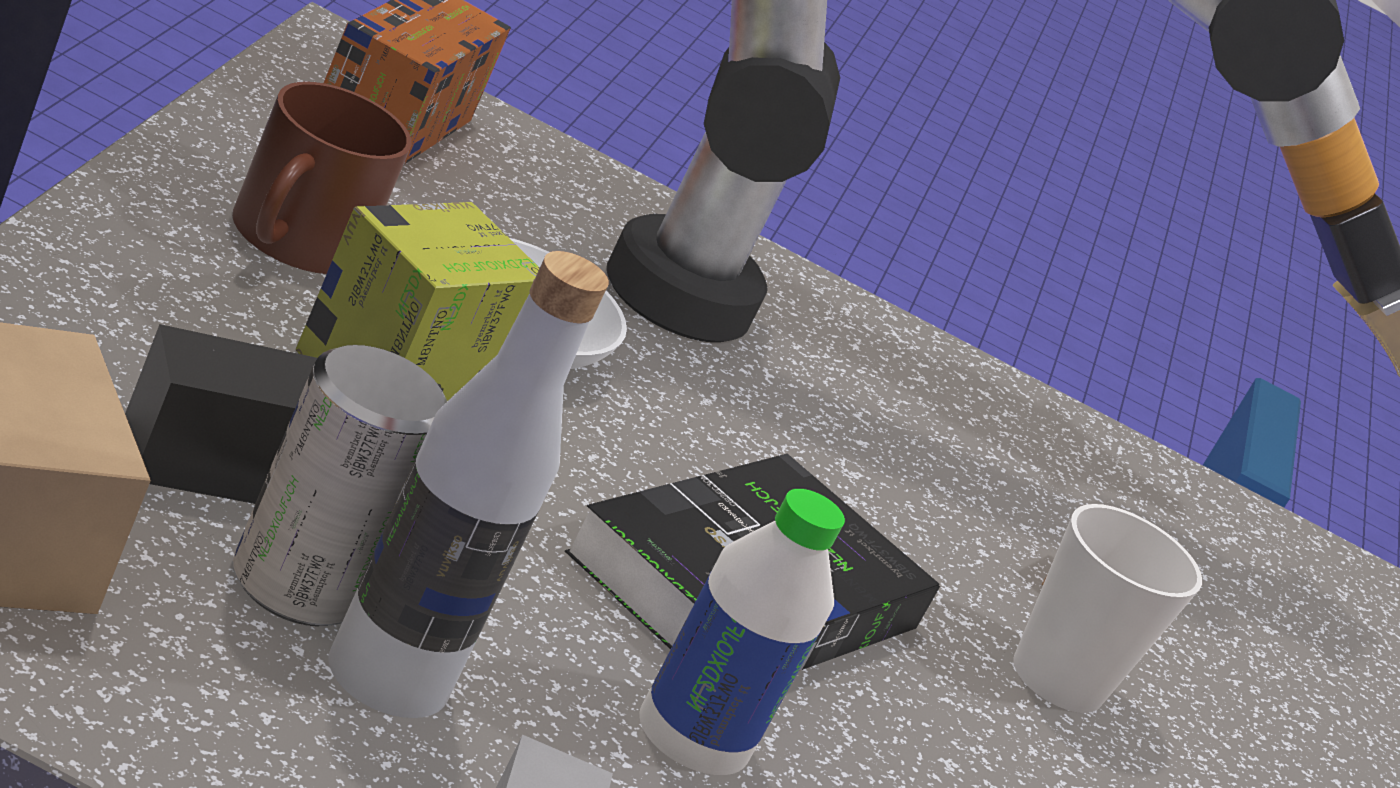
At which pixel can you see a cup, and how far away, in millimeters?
(1102, 606), 1491 millimeters

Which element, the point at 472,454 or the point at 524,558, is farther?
the point at 524,558

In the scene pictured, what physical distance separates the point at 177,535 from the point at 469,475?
18.6 cm

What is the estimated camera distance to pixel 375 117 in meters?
1.62

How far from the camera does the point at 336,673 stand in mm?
1279

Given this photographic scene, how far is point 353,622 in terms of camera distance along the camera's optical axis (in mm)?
1270

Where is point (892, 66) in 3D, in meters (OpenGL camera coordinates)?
(0.292, 0.498, -4.217)

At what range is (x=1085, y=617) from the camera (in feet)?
4.92

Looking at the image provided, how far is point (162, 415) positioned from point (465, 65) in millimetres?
498

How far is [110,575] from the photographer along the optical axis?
123.4cm

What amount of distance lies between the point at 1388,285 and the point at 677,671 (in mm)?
571

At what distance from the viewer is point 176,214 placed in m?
1.58

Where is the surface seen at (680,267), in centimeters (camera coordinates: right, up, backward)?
(-1.2, 7.8, -171.2)

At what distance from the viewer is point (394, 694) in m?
1.27

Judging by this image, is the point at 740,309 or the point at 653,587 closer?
the point at 653,587

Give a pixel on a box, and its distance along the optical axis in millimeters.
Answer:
[422,289], 1435 millimeters

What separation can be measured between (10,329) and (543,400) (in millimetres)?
253

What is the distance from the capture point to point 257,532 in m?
1.29

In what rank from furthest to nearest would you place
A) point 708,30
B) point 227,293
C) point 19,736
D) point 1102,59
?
point 1102,59, point 708,30, point 227,293, point 19,736
